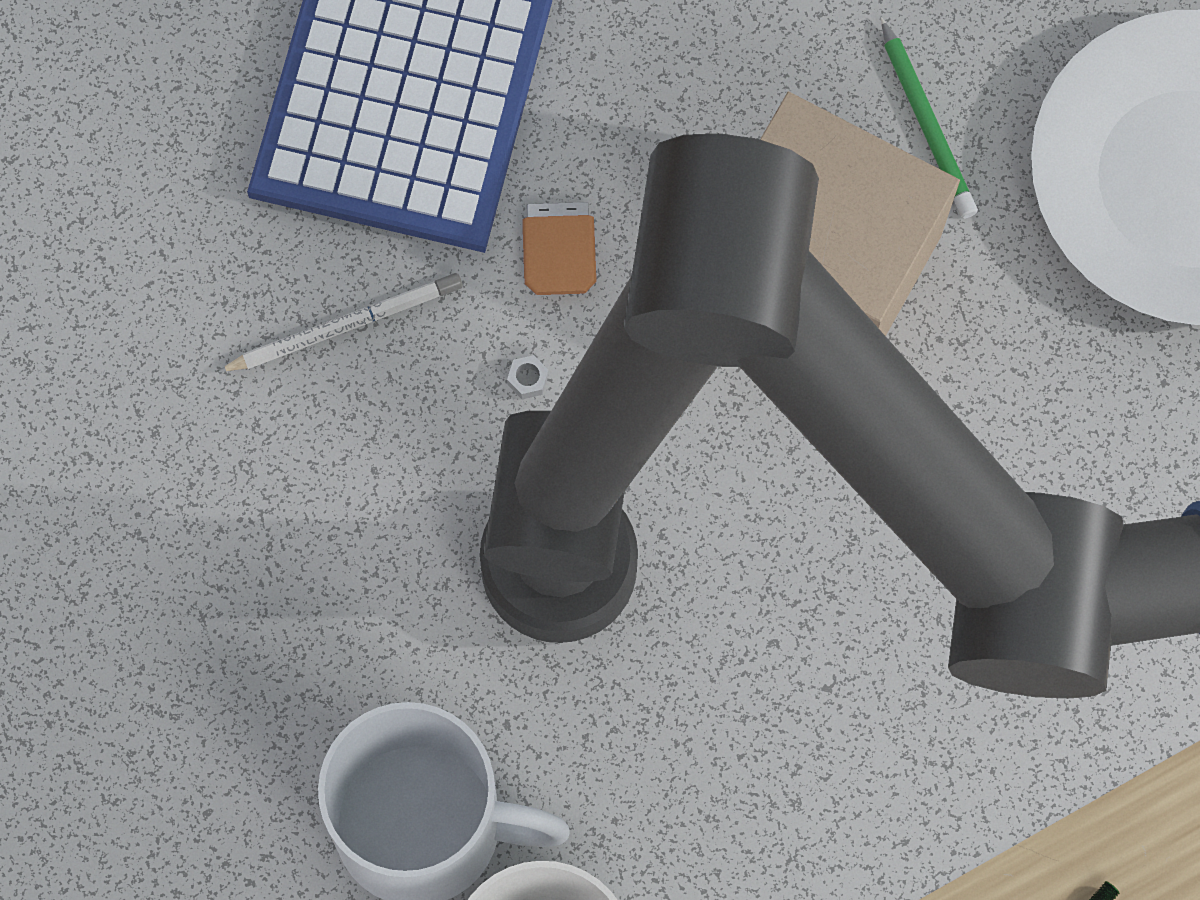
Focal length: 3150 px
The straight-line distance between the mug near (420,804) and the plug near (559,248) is 30cm.
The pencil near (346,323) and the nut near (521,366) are 9cm apart.
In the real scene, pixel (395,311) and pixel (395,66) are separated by 13cm, point to point.
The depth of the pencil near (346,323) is 166cm.
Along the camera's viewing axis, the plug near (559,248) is 167cm out.
